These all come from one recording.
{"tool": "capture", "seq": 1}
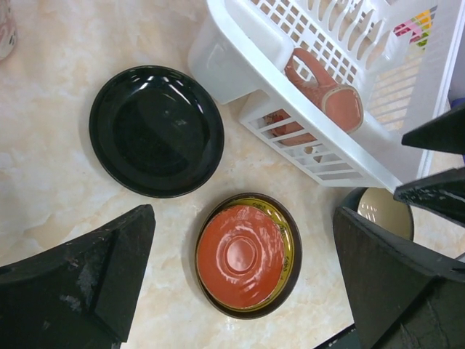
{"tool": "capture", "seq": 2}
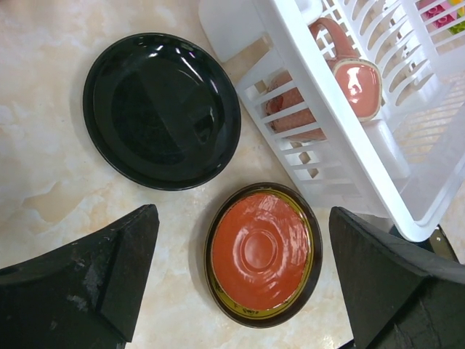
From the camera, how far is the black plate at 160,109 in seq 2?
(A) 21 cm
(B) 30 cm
B
